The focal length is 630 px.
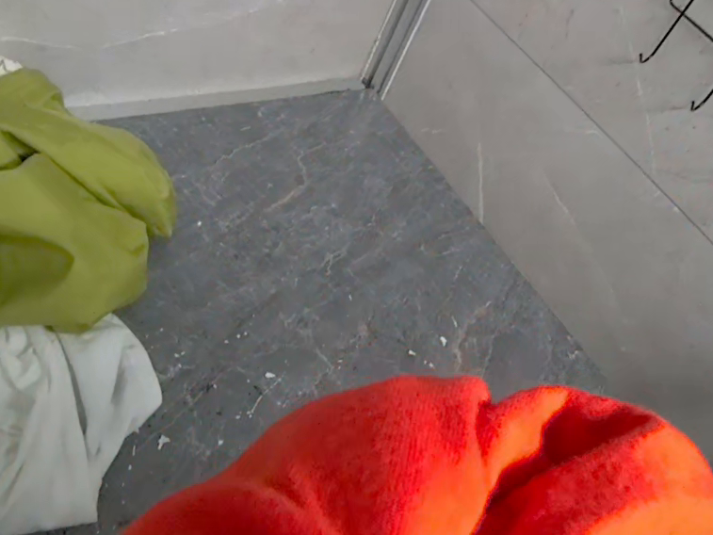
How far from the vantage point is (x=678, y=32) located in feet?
2.177

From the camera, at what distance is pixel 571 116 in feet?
2.563

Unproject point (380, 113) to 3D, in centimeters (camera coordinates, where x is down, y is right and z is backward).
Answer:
(-21.3, 3.6, -91.9)

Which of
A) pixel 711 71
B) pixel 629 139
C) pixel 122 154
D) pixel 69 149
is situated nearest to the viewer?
pixel 69 149

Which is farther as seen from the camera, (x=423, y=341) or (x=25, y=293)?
(x=423, y=341)

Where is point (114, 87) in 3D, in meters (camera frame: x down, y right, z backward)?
(-0.196, -0.278, -0.728)

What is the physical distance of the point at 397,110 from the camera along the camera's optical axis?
1.003 m

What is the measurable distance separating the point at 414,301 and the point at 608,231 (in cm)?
26.7

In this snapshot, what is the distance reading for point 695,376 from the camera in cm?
74.3

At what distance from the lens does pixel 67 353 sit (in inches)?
19.33

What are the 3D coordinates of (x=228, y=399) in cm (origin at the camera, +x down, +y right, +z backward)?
(10.6, -11.1, -56.3)

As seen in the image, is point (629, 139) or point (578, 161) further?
point (578, 161)

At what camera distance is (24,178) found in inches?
18.45

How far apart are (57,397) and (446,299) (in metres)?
0.428

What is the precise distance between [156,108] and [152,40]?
8.1 cm

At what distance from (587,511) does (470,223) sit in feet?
2.531

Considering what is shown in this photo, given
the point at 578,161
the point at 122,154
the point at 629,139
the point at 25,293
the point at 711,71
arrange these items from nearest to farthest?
the point at 25,293 → the point at 122,154 → the point at 711,71 → the point at 629,139 → the point at 578,161

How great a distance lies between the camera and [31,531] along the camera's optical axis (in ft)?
1.461

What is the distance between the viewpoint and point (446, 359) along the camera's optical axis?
687mm

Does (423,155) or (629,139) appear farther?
(423,155)

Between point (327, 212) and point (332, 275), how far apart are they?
90 mm

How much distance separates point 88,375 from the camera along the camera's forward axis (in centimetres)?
49.2

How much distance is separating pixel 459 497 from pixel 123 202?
54.8 cm
